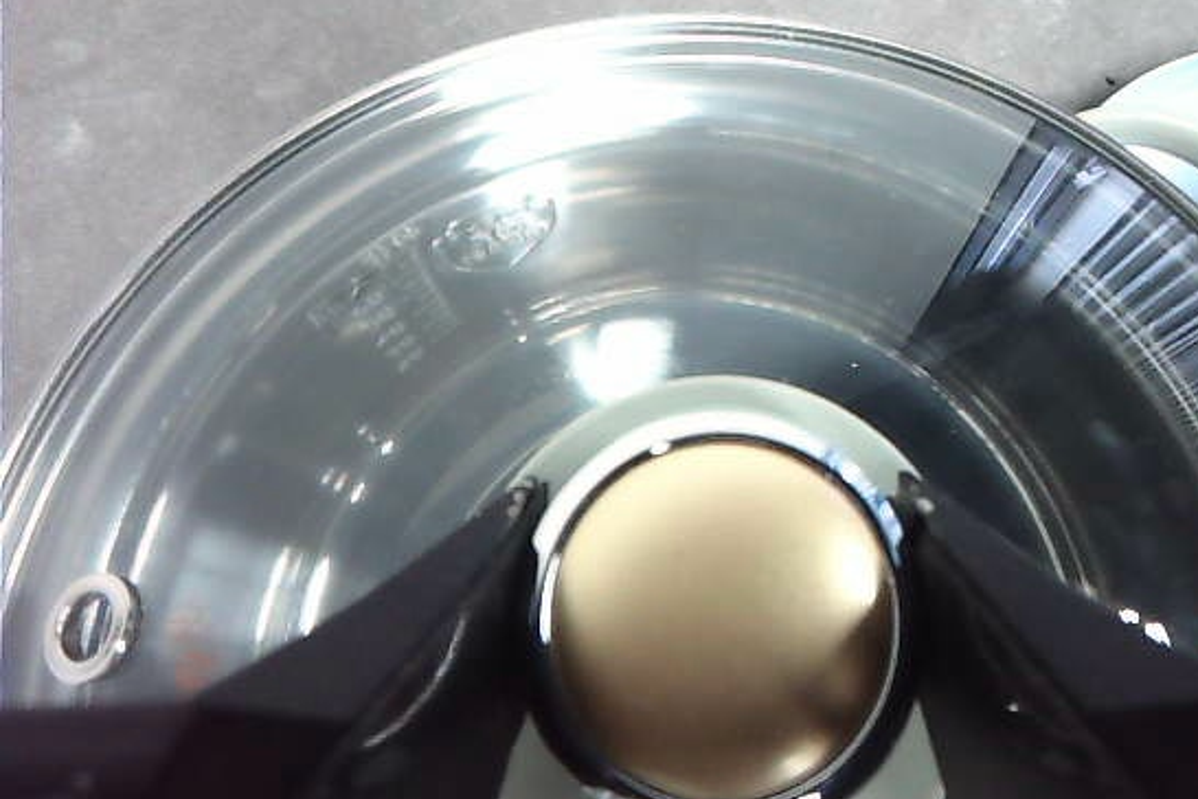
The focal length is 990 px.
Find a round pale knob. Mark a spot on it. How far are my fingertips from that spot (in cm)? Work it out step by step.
Where the fingertips would meet: at (717, 509), depth ~ 13.3 cm
Round pale knob: at (725, 613), depth ~ 10.3 cm
Ahead = object depth - fingertip depth = 10.3 - 13.3 = -3.0 cm
Right of the fingertips ~ 0.1 cm
Down from the fingertips ~ 0.5 cm
Distance = sqrt(ahead**2 + right**2 + down**2) = sqrt((-3.0)**2 + 0.1**2 + 0.5**2) = 3.0 cm
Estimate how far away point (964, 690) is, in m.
0.101
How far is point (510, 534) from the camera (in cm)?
11.2
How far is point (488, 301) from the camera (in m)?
0.206
